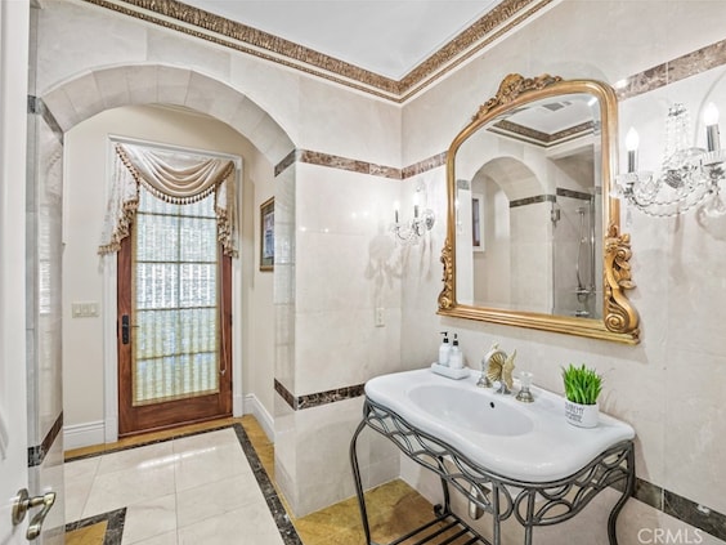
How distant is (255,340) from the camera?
11.0 feet

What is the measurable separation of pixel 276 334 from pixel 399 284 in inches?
34.2

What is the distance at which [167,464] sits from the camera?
252cm

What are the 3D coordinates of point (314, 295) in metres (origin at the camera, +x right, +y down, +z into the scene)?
(-0.28, 0.13, 2.02)

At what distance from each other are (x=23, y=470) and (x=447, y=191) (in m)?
1.93

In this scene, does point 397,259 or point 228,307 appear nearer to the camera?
point 397,259

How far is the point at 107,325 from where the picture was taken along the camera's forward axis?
9.33ft

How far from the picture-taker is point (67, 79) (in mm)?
1506

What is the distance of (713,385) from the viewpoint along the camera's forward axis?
3.37 ft

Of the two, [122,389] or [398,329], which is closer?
[398,329]

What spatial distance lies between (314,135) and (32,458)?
1.93 metres

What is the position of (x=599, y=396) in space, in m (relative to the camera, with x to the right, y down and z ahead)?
(0.88, 0.46, 1.30)

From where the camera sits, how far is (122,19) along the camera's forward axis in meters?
1.59

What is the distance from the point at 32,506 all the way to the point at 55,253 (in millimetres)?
1333

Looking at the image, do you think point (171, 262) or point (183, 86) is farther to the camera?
point (171, 262)

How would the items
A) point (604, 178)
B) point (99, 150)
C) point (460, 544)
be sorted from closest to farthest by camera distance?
point (604, 178), point (460, 544), point (99, 150)

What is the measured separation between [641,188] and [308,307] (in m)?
1.57

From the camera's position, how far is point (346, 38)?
1.90 meters

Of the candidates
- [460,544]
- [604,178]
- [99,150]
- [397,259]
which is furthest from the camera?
[99,150]

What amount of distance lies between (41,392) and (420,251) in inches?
75.9

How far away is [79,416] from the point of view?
9.09 feet

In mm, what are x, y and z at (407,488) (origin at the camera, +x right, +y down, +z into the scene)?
(284, 1380, 2243)

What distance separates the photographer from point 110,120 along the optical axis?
2.84 metres
